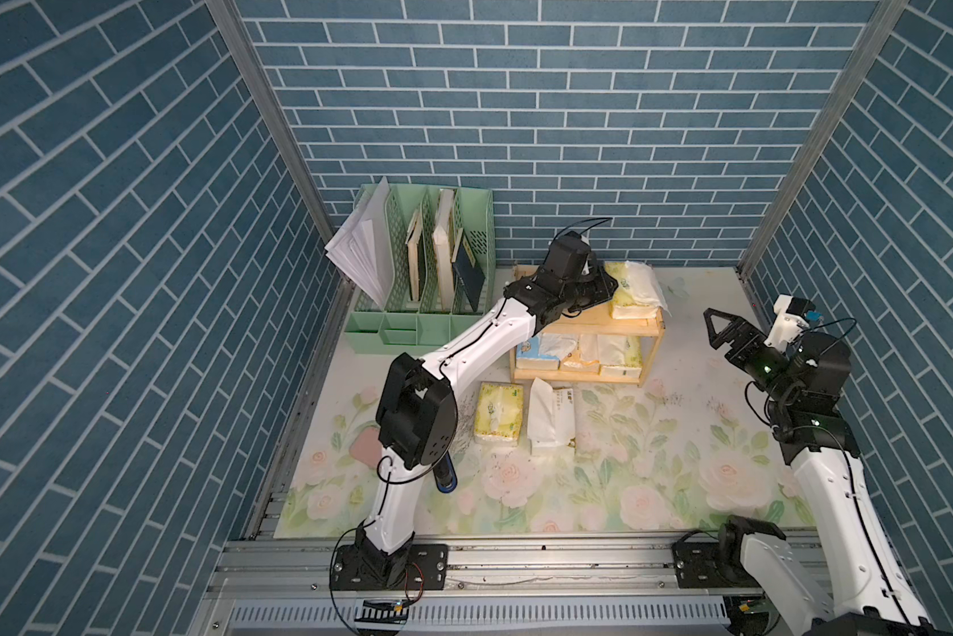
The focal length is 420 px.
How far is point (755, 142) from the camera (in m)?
0.975
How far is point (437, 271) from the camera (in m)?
1.003
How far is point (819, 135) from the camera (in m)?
0.941
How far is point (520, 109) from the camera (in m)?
0.911
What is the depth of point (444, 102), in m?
0.900
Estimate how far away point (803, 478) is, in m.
0.524
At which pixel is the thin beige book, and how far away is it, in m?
(414, 235), 1.013 m
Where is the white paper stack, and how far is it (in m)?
(362, 253), 0.929 m
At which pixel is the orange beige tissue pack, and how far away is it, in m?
(574, 361), 0.960 m
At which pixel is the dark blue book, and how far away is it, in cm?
(467, 266), 110.7 cm
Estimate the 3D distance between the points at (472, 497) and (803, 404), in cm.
60.7
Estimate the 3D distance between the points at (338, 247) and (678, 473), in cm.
87.2
